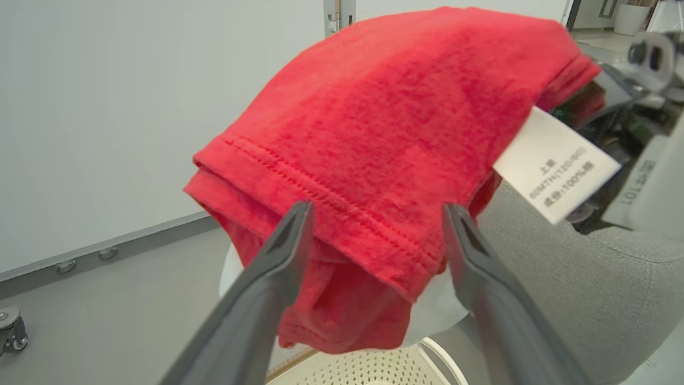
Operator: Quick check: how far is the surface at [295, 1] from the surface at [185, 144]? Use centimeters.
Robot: 39.0
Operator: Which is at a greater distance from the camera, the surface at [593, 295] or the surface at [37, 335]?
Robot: surface at [37, 335]
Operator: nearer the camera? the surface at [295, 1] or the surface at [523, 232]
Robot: surface at [523, 232]
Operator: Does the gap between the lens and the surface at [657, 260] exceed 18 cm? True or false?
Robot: True.
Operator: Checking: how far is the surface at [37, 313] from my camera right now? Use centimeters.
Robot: 67.3
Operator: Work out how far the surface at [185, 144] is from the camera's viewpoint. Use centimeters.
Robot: 72.5
